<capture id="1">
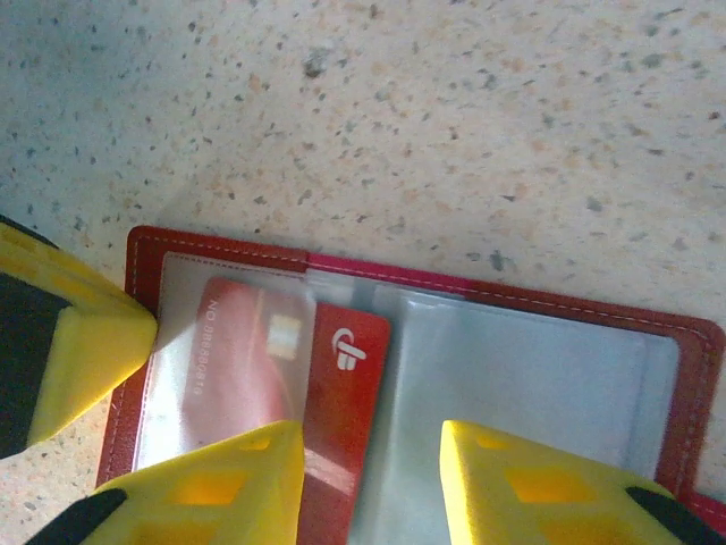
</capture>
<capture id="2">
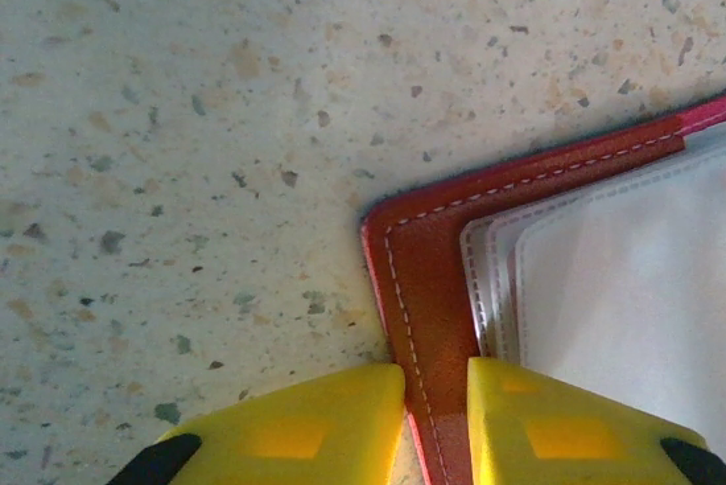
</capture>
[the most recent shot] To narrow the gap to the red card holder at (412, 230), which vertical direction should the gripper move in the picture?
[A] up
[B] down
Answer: [A] up
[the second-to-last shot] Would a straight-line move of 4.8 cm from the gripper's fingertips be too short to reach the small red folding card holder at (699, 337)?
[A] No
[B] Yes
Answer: [B] Yes
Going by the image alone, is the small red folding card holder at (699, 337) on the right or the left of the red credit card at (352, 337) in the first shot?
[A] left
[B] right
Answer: [B] right
